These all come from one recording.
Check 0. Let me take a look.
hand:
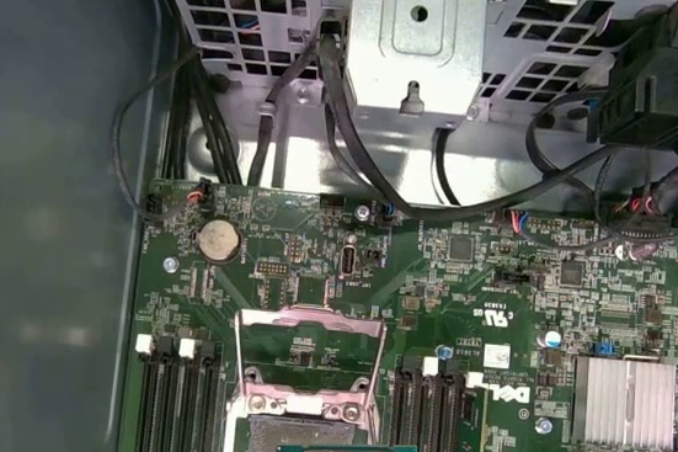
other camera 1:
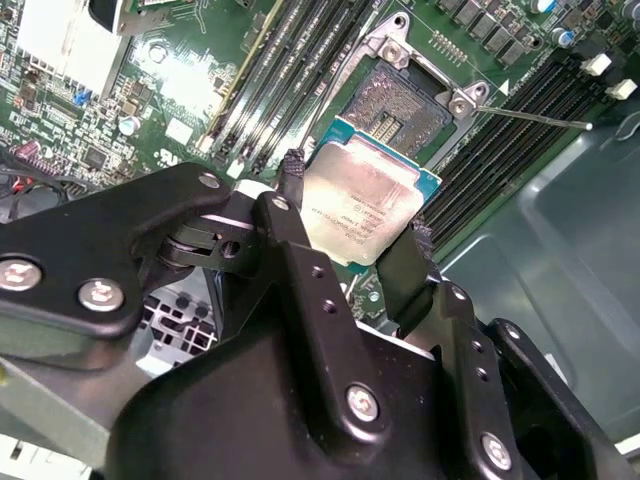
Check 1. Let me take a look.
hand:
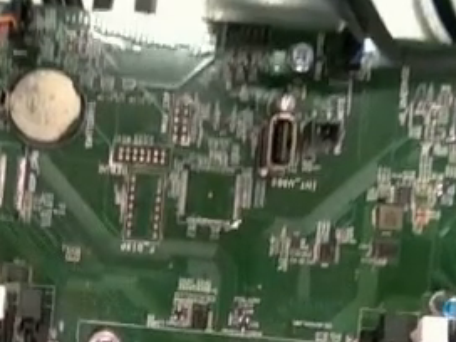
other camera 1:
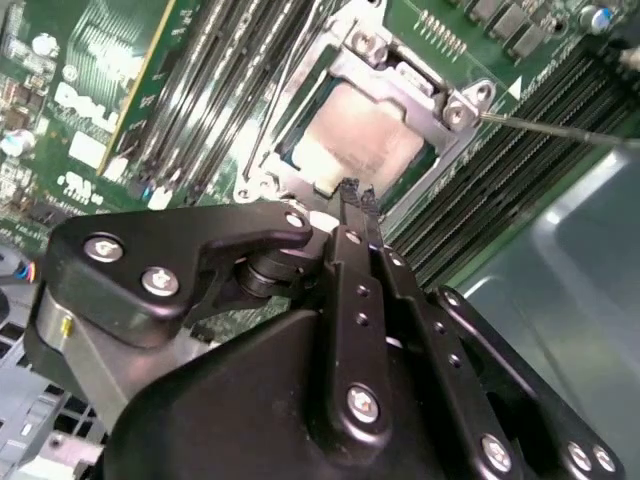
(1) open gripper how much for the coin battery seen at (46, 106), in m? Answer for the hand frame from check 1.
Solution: 0.020 m
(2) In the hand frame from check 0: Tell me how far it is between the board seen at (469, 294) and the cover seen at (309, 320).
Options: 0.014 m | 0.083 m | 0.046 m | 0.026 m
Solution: 0.083 m
